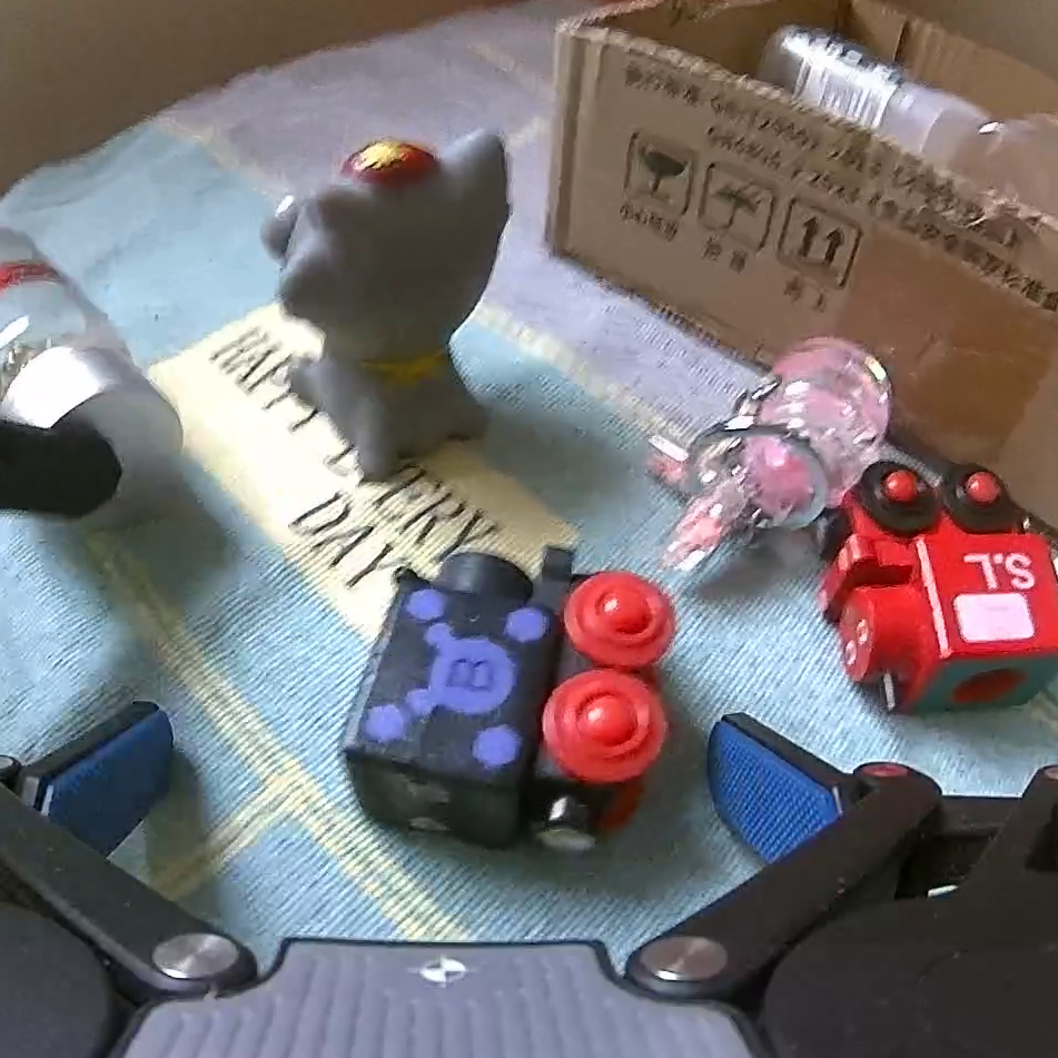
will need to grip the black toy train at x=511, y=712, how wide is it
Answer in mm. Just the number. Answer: 49
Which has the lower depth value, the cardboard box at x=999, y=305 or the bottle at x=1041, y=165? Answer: cardboard box
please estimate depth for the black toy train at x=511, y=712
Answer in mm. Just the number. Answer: 126
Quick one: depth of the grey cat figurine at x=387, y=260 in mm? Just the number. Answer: 157
